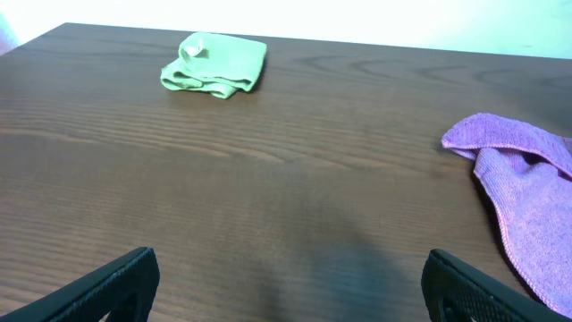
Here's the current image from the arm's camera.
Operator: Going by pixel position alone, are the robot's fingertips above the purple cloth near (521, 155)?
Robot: no
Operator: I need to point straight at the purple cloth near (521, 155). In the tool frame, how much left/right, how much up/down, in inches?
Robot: 10.6 in right, 2.6 in down
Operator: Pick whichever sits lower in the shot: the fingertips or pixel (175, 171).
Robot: the fingertips
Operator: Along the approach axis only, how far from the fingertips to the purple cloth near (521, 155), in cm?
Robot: ~23.0 cm
